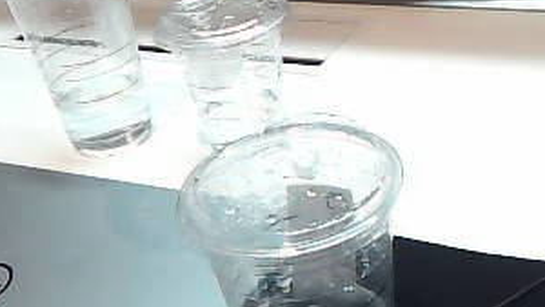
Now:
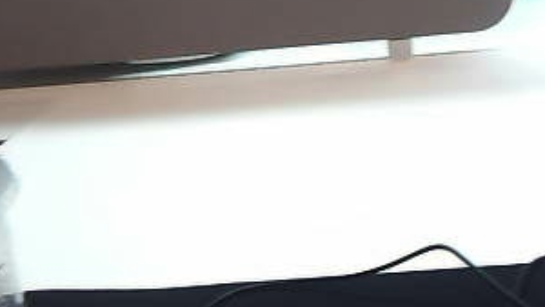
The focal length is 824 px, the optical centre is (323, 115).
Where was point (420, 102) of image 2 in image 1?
out of view
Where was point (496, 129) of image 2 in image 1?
out of view
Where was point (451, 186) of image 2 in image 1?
out of view
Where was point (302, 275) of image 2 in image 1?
out of view
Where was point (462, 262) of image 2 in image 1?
out of view
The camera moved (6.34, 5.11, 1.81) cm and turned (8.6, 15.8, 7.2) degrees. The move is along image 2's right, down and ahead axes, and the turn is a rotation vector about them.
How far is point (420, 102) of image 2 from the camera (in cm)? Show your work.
In image 1: out of view, so can't triangulate
Estimated depth ≈ 63.9 cm
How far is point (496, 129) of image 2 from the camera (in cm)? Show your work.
In image 1: out of view, so can't triangulate
Estimated depth ≈ 57.6 cm
